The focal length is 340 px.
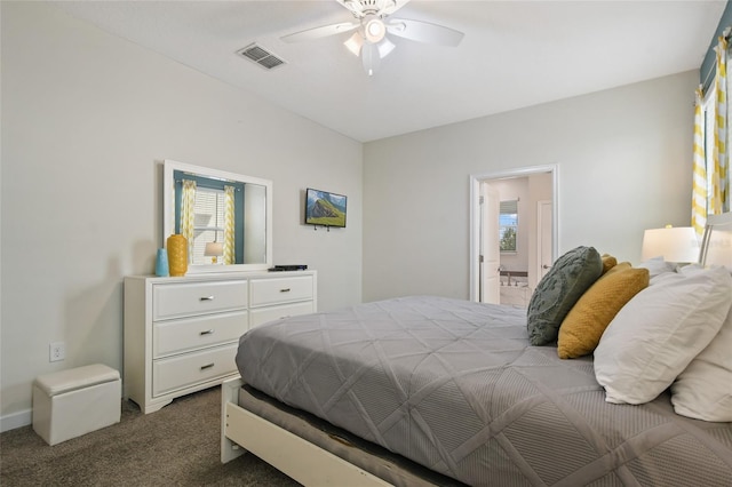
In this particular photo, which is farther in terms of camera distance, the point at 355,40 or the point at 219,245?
the point at 219,245

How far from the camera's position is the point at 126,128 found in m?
2.56

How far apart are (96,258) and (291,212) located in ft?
6.05

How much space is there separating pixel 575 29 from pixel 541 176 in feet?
14.3

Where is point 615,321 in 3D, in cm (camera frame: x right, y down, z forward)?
(79, 25, 108)

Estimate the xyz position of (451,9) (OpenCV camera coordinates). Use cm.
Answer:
(55, -151, 218)

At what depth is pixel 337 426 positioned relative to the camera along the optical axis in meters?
1.32

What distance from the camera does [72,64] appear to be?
7.59 ft

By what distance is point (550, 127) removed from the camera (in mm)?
3502

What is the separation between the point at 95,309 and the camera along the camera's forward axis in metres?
2.39

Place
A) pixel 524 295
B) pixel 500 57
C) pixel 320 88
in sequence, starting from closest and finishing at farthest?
pixel 500 57 < pixel 320 88 < pixel 524 295

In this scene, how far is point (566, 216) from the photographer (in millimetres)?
3416

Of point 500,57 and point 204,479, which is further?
point 500,57

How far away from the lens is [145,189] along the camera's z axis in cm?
266

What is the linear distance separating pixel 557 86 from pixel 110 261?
404 centimetres

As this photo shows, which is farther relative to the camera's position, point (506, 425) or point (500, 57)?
point (500, 57)

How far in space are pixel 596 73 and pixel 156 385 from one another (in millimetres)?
4252

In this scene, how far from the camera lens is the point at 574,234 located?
337 centimetres

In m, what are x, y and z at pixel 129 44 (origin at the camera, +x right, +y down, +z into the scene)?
(-1.79, -1.51, 2.57)

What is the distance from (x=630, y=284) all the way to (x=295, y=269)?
282 centimetres

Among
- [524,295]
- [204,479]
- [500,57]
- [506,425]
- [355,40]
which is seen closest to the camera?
[506,425]

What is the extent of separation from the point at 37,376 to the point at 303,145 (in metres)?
3.03

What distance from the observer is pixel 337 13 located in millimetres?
2229
